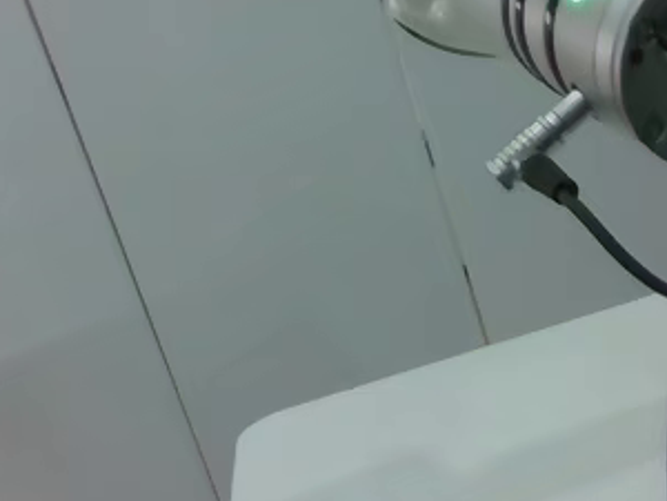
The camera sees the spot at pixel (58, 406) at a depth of 1603 mm.
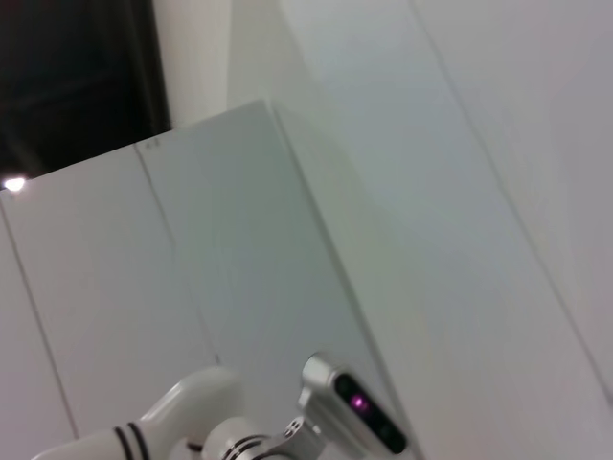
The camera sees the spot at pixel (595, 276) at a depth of 557 mm.
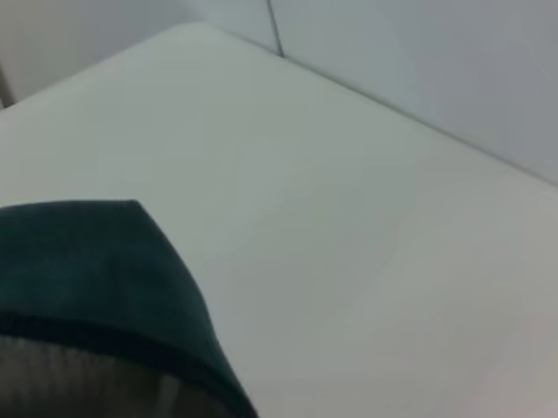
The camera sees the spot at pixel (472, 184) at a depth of 539 mm.
